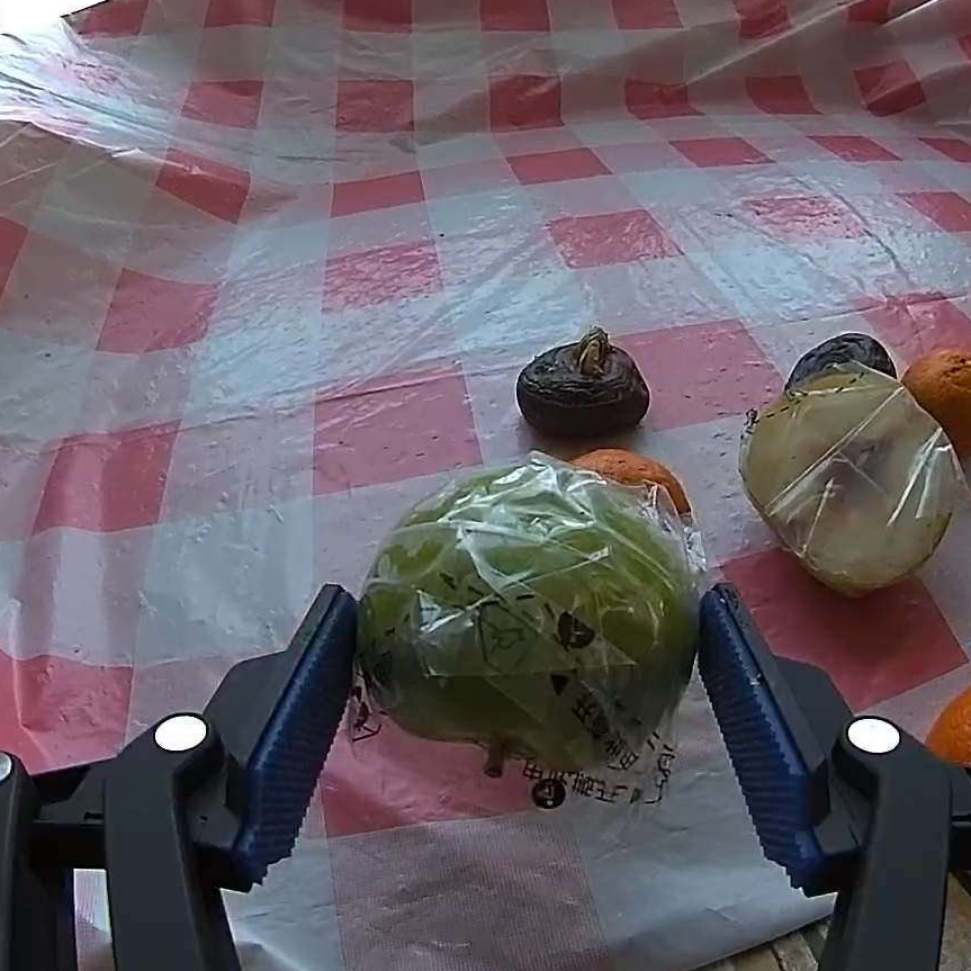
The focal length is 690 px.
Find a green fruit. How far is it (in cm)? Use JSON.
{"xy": [529, 602], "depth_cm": 9.3}
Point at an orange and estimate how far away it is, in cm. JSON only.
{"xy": [954, 388], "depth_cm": 19.0}
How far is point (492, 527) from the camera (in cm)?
10.1
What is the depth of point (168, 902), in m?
0.045
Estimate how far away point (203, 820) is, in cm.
6.1
